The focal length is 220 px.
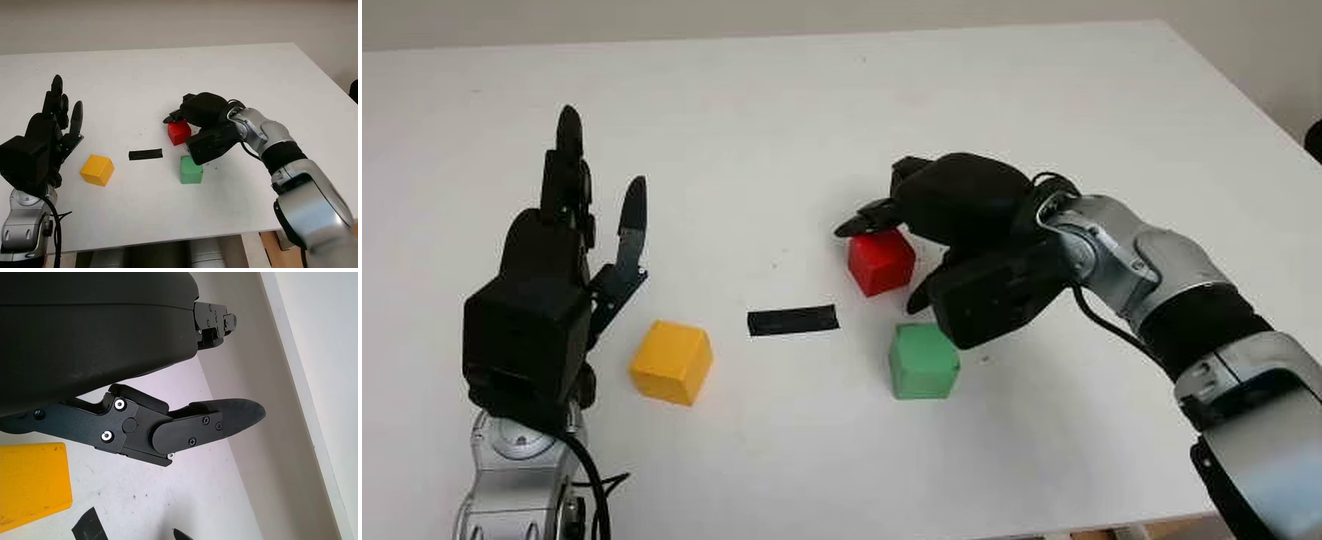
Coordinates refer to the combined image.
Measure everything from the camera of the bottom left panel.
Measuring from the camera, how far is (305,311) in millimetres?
536

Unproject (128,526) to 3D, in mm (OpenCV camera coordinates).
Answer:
(-60, 143, 255)

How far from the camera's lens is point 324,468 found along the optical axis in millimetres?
602

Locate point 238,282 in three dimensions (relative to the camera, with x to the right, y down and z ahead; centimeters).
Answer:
(15.0, -30.7, 55.0)

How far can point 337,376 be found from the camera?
1.820 ft

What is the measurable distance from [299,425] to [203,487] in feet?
1.09

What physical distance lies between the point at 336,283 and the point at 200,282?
1.044 ft

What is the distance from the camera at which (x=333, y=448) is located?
0.60 m

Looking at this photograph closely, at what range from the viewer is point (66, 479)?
151 mm

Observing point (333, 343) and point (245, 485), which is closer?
point (333, 343)

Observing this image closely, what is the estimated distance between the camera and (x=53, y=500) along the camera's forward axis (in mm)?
140

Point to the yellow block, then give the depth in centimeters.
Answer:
(31,484), 13.1 centimeters

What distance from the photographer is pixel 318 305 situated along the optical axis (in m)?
0.53

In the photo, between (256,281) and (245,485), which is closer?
(256,281)

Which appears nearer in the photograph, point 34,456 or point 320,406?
point 34,456

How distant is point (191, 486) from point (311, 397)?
1.299ft

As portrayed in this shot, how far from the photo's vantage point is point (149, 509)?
297mm

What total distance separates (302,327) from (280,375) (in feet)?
0.42
